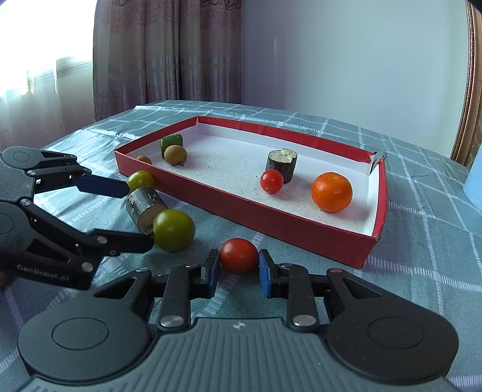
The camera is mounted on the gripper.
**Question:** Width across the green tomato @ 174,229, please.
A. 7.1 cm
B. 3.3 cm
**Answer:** B

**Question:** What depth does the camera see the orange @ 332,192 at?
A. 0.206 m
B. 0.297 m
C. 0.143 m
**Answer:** A

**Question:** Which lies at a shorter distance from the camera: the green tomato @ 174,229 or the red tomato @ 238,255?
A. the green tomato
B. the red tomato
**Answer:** B

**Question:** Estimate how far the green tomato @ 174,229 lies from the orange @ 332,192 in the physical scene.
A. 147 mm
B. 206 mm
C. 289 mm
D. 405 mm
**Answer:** A

